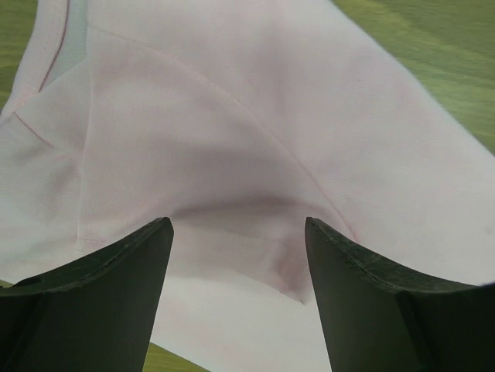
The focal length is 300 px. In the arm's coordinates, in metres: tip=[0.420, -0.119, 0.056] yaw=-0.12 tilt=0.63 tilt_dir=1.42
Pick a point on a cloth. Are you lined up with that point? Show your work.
Cloth: pixel (233, 119)
Going straight down, the gripper lands at: (238, 202)
Error right in the picture ≈ -0.003 m
Error up in the picture ≈ 0.049 m
Picture right, in the arm's axes = (cos(yaw), sin(yaw)) = (cos(-0.12), sin(-0.12)) = (0.993, -0.120)
Picture up, in the arm's axes = (-sin(yaw), cos(yaw)) = (0.120, 0.993)
Move = error right × picture right + error up × picture up = -0.003 × (0.993, -0.120) + 0.049 × (0.120, 0.993) = (0.003, 0.049) m
Target = tip + move = (0.420, -0.119) + (0.003, 0.049) = (0.423, -0.070) m
Distance to move = √(0.003² + 0.049²) = 0.049 m
Lined up (within 0.02 m)? 0.049 ≥ 0.02, so no
